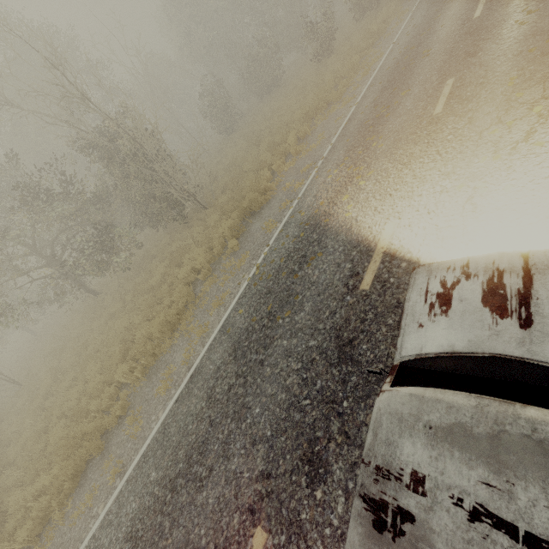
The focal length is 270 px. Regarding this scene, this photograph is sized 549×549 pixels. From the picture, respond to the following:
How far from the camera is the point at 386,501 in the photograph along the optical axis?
5.29 feet

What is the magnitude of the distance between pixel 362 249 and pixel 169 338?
6503mm

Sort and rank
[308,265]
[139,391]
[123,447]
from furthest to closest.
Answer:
[139,391], [123,447], [308,265]

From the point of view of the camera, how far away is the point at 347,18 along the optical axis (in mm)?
25453

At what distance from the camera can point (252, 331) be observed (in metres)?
5.80

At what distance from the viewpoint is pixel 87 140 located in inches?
523

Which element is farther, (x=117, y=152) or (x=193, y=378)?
(x=117, y=152)

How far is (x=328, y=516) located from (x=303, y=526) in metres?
0.33

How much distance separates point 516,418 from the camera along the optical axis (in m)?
1.51

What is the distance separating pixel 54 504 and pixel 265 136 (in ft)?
56.6

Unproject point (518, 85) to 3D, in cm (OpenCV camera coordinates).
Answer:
(471, -365, 529)

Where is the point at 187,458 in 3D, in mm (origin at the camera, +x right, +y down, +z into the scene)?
(-1509, 3189, 4758)

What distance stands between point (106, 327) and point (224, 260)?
7658 millimetres

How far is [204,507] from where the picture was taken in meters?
3.95

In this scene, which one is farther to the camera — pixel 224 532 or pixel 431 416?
pixel 224 532

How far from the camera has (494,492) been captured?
1.37m

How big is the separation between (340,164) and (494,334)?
22.8 ft

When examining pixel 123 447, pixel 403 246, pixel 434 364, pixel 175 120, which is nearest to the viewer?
pixel 434 364

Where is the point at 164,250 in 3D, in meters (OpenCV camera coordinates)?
(-5.98, -1.33, 14.89)

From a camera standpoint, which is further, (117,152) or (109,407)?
(117,152)

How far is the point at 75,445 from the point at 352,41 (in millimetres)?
24263

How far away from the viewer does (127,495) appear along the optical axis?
5.20m

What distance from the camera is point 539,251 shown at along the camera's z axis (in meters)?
2.44
